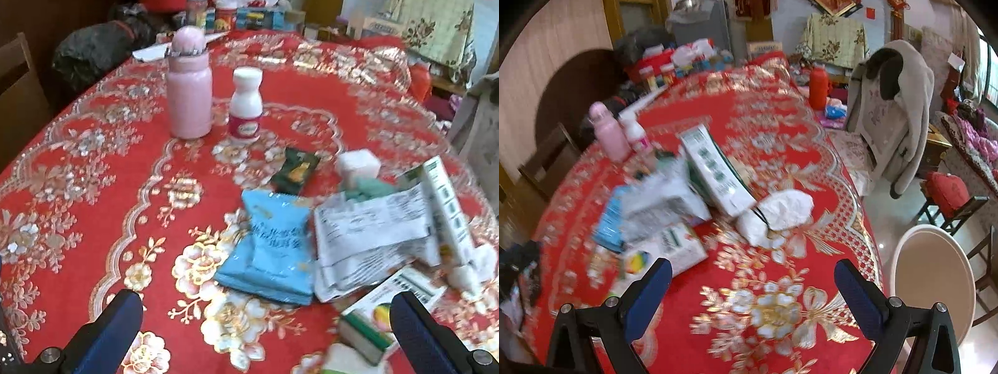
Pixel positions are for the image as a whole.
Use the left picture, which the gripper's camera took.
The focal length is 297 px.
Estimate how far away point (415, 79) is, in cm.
110.0
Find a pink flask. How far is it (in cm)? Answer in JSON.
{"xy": [188, 91], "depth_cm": 37.8}
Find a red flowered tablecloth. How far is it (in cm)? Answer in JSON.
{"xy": [88, 207], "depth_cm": 32.0}
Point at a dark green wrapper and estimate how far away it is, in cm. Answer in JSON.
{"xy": [297, 168], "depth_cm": 37.9}
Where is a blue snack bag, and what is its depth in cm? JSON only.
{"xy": [270, 246], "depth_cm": 28.0}
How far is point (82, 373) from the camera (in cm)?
6.2
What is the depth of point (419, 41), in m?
2.202
